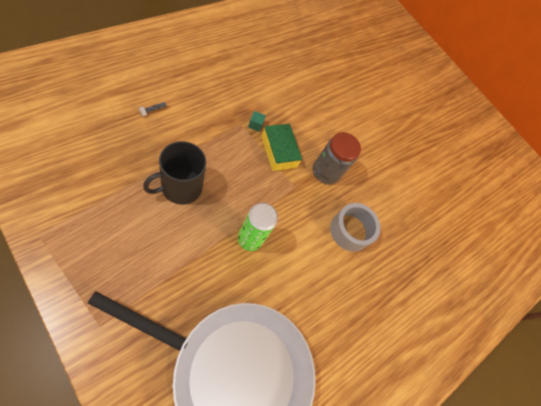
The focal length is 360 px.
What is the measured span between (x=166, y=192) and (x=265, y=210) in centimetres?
21.1

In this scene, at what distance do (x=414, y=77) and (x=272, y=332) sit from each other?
84.8 cm

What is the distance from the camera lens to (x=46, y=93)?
0.778 metres

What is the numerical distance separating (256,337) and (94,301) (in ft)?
0.943

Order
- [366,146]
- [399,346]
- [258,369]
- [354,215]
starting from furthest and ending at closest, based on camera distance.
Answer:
[366,146]
[354,215]
[399,346]
[258,369]

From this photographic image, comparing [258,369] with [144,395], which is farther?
[258,369]

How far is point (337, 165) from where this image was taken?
0.768 meters

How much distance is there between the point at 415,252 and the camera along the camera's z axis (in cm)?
83.2

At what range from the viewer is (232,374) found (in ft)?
2.094

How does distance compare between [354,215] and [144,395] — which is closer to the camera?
[144,395]

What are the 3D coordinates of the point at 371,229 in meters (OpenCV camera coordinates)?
(0.222, 0.059, 0.798)

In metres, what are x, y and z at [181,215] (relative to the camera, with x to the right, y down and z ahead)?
(-0.181, 0.025, 0.735)

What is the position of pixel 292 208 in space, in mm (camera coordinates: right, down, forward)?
(48, 12, 804)

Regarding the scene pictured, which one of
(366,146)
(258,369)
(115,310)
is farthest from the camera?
(366,146)

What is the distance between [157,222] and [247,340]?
0.933 ft

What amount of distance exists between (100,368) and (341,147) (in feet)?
1.967

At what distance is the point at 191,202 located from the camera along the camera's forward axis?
0.749 metres

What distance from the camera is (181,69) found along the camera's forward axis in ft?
2.912

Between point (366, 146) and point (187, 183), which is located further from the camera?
point (366, 146)

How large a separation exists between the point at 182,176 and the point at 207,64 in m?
0.328

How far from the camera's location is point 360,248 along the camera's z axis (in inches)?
30.52

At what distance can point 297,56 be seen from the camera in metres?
1.000

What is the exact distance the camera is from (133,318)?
0.585 metres
